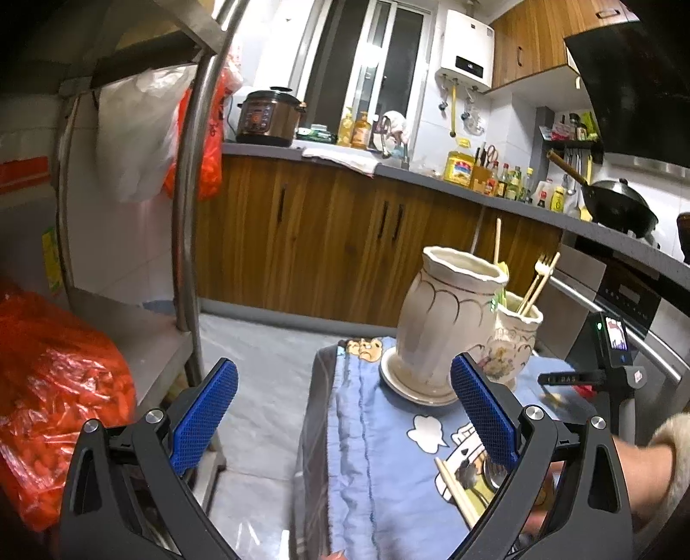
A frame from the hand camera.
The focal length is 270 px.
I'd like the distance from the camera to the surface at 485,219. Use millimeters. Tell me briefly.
Around 1006 mm.

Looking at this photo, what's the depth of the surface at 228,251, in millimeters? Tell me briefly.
Estimated at 1048 mm.

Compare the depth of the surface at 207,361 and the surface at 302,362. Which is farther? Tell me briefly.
The surface at 302,362 sits farther back.

